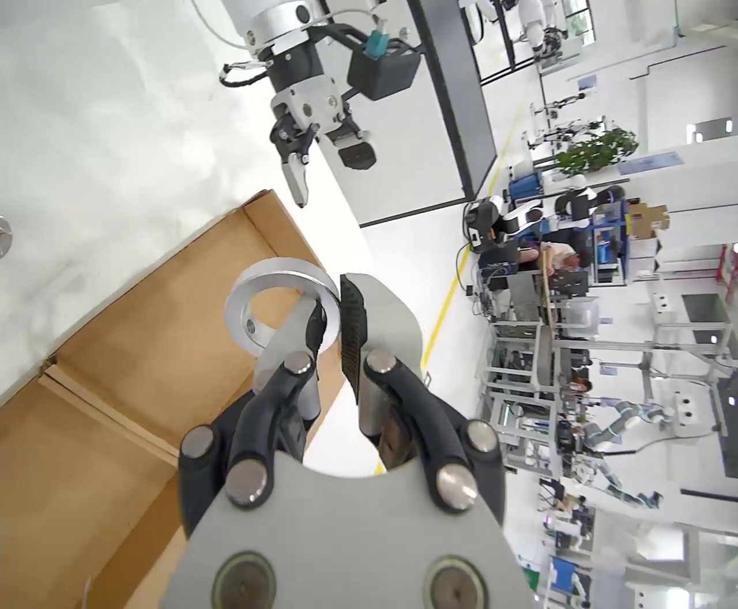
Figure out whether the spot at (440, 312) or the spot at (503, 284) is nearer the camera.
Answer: the spot at (440, 312)
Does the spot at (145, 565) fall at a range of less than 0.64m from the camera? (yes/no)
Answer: yes
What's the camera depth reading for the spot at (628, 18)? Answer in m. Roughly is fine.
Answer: 3.6m
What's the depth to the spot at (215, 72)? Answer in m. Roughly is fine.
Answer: 0.4m
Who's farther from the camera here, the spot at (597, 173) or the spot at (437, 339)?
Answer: the spot at (597, 173)
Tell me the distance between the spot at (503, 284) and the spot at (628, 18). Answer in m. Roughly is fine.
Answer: 4.7m
